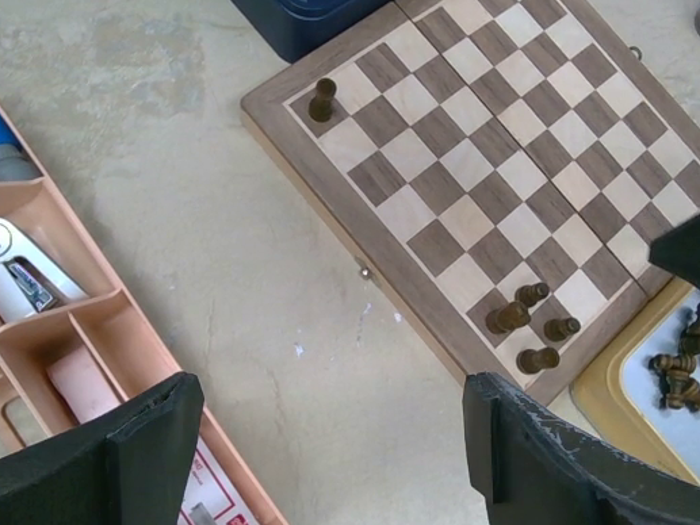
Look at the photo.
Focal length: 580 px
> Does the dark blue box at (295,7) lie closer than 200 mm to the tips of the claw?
No.
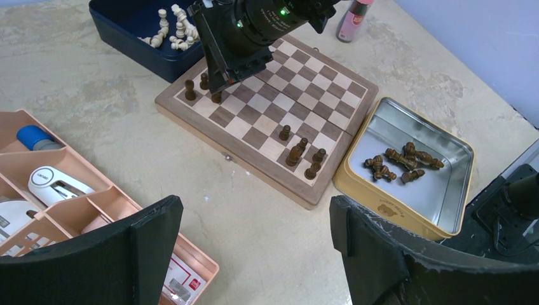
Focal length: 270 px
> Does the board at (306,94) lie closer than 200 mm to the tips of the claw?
No.
